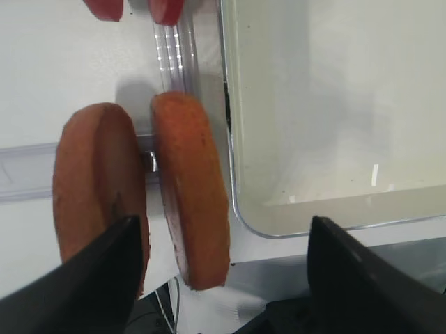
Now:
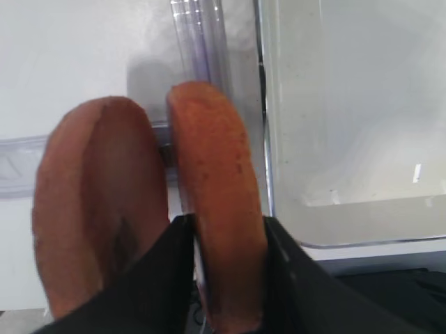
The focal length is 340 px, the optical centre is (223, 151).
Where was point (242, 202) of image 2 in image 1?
[213, 168]
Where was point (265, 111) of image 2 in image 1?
[229, 124]
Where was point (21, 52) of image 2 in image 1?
[26, 72]
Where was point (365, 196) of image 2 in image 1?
[312, 197]
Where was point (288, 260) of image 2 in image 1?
on the gripper
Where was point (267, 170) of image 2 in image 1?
[231, 174]
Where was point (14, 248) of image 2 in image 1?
out of view
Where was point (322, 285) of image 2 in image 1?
on the gripper
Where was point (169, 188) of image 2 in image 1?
[147, 190]
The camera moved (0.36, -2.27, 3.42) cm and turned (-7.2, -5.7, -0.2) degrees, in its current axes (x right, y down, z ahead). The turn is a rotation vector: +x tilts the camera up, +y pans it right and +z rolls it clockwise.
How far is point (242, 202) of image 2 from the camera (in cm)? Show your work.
In image 1: (213, 168)
Lens distortion: small
With the camera's turn undone = (213, 168) rotated by (7.2, 5.7, 0.2) degrees = (247, 125)
Parallax in y = 125 − 202 = -77 px
Pixels from centre = 125 − 151 = -26 px
Depth = (focal length × move down − pixels from centre × move ahead) ÷ parallax = (340 × (-2.27) − (-26) × 3.42) ÷ (-77) = (-771.8 − (-88.92)) ÷ (-77) = -682.88 ÷ (-77) = 8.9 cm
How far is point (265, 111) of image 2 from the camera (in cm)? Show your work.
In image 1: (229, 124)
Lens distortion: small
With the camera's turn undone = (229, 124) rotated by (7.2, 5.7, 0.2) degrees = (264, 80)
Parallax in y = 80 − 111 = -31 px
Pixels from centre = 80 − 151 = -71 px
Depth = (focal length × move down − pixels from centre × move ahead) ÷ parallax = (340 × (-2.27) − (-71) × 3.42) ÷ (-31) = (-771.8 − (-242.82)) ÷ (-31) = -528.98 ÷ (-31) = 17.1 cm
